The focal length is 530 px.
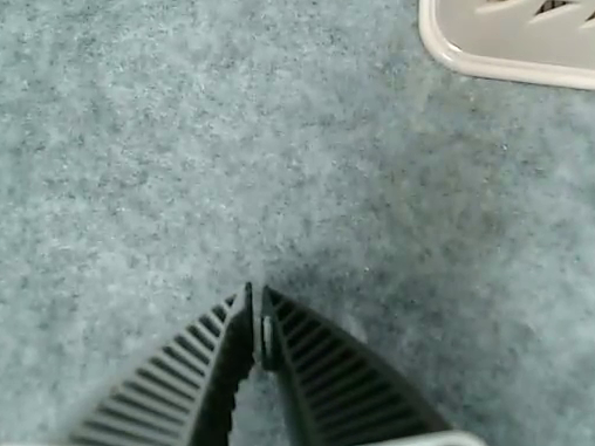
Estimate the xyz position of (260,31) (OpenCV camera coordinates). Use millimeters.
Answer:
(-12, -61, 167)

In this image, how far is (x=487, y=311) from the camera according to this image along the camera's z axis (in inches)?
6.50

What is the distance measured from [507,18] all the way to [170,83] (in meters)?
0.104

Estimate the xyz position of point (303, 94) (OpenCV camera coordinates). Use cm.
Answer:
(0.2, -4.0, 16.6)

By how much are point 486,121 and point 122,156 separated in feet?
0.376

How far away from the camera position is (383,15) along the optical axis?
6.82 inches

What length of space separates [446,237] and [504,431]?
0.059 metres

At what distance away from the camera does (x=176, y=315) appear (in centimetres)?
15.3

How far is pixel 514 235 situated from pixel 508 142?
3.0 cm

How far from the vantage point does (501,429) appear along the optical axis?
162 mm

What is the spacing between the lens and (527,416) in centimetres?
16.3

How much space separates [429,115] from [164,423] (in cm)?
12.5

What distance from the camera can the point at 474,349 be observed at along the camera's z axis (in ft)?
0.535

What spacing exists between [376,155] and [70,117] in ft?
0.305

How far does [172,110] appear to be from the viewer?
16.0 cm

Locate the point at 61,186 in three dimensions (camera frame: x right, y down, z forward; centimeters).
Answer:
(-6.8, -1.1, 15.3)

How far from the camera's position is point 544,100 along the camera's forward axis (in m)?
0.176

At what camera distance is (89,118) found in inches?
6.15
